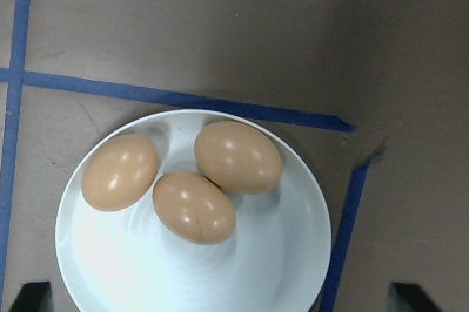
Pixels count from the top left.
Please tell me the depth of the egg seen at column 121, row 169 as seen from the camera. 334 mm
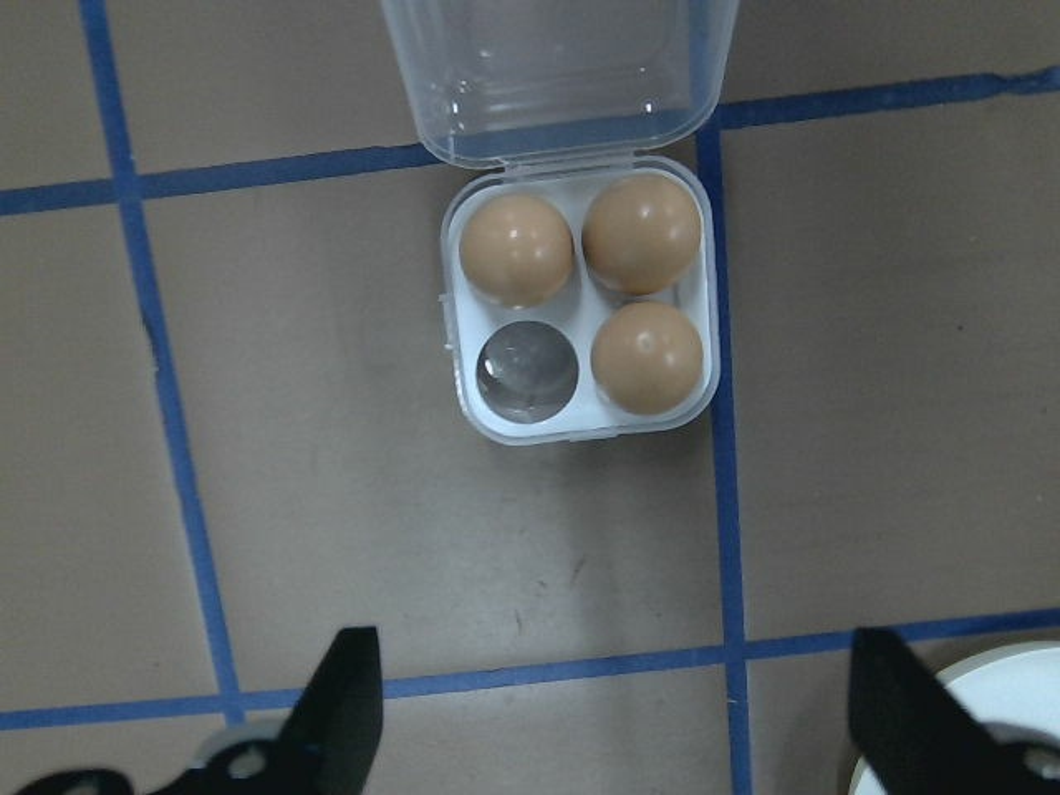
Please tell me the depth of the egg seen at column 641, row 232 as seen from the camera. 260 mm
